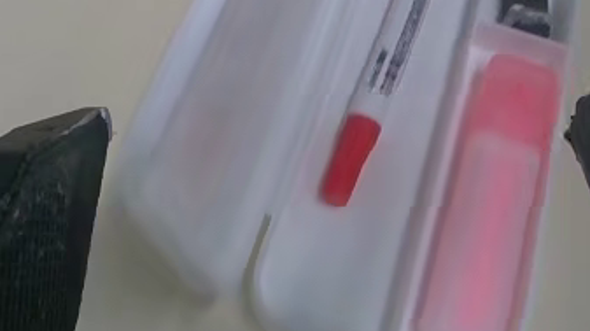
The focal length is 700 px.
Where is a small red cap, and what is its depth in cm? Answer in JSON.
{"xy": [358, 135], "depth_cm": 24.0}
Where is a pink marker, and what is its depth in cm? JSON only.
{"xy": [510, 114], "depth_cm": 24.5}
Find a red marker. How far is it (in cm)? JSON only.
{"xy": [389, 56], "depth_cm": 26.0}
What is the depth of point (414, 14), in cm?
27.2
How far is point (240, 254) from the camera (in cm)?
22.5
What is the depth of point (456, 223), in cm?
23.0
